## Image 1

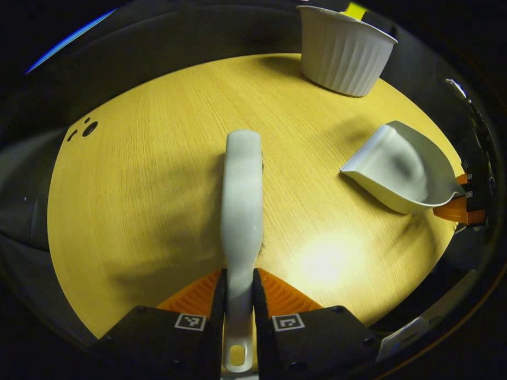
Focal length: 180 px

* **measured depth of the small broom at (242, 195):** 5 in
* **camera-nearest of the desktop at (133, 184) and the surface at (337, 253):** The surface at (337, 253)
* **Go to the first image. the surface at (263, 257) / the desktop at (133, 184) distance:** 8 in
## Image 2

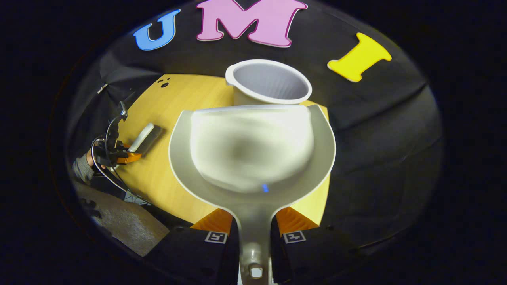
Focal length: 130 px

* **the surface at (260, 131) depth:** 7 in
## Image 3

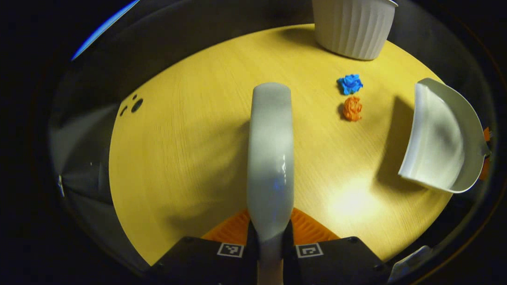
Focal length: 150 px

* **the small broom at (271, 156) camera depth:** 4 in
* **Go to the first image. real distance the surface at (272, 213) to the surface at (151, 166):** 7 in
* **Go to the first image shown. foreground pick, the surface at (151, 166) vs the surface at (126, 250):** The surface at (126, 250)
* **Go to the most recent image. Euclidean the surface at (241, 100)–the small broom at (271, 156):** 6 in
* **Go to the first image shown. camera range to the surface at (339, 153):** 9 in
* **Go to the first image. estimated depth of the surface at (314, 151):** 9 in
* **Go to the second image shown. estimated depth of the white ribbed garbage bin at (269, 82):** 16 in
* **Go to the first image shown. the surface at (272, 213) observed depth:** 7 in
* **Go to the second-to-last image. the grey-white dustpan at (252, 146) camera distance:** 7 in
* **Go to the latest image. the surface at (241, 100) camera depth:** 9 in
